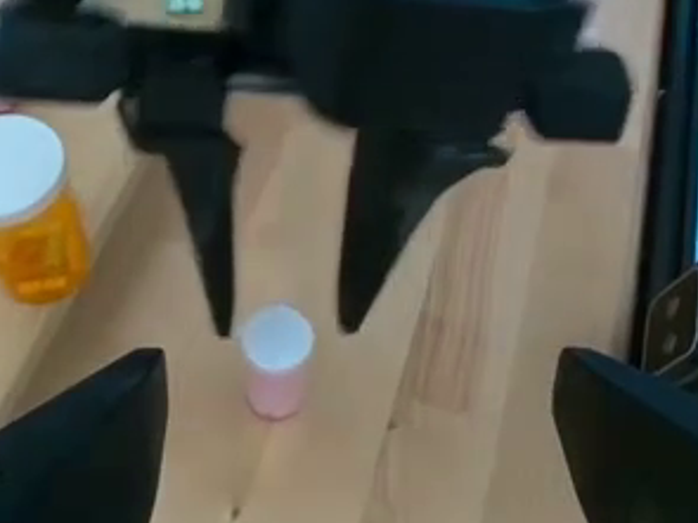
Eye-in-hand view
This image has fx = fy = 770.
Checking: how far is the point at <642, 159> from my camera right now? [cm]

Maybe 43.5 centimetres.

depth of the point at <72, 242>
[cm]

Depth: 29.3 centimetres.

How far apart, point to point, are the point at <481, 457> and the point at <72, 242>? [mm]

Approximately 192 millimetres.

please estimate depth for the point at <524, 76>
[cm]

It's about 16.6 centimetres away.

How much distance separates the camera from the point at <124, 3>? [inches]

15.6 inches or so.

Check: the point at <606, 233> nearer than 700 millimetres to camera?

yes

